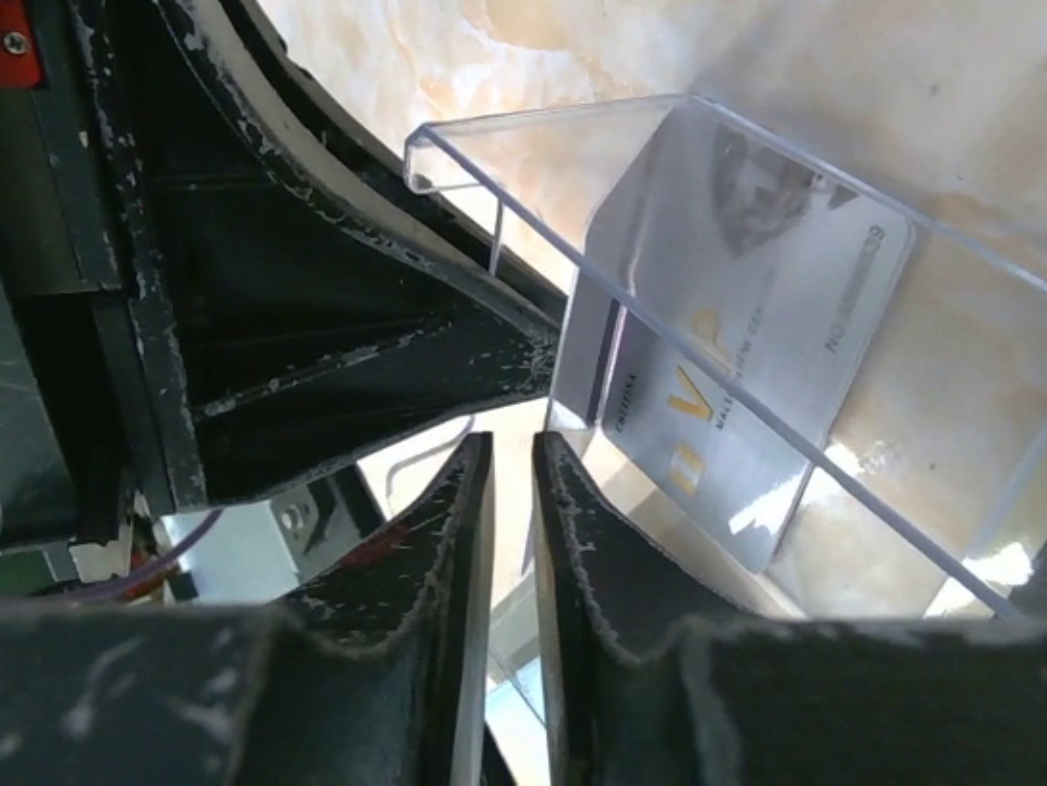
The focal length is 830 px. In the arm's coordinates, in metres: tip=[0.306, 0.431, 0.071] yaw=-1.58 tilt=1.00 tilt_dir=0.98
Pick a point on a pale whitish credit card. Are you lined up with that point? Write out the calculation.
Pale whitish credit card: at (760, 254)
Spot straight below the gripper: (716, 369)
Offset right in the picture ≈ 0.009 m
Offset up in the picture ≈ 0.028 m
Picture right, in the arm's axes = (cos(yaw), sin(yaw)) = (cos(-1.58), sin(-1.58)) = (-0.009, -1.000)
Picture up, in the arm's axes = (-sin(yaw), cos(yaw)) = (1.000, -0.009)
Move = offset right · picture right + offset up · picture up = 0.009 · (-0.009, -1.000) + 0.028 · (1.000, -0.009) = (0.028, -0.009) m
New position = tip + move = (0.306, 0.431) + (0.028, -0.009) = (0.334, 0.422) m
Length of the move = √(0.028² + (-0.009)²) = 0.029 m
Lined up (within 0.02 m)? 0.029 ≥ 0.02, so no
